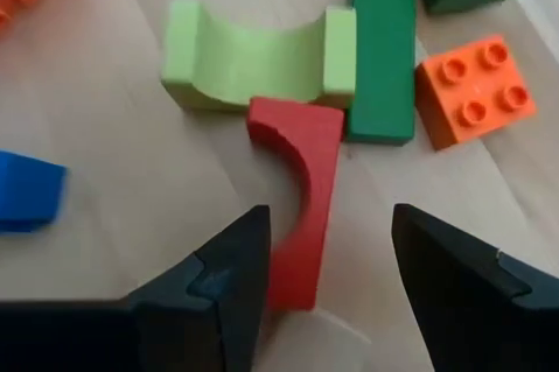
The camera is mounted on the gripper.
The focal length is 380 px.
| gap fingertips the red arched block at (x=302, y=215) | 12mm |
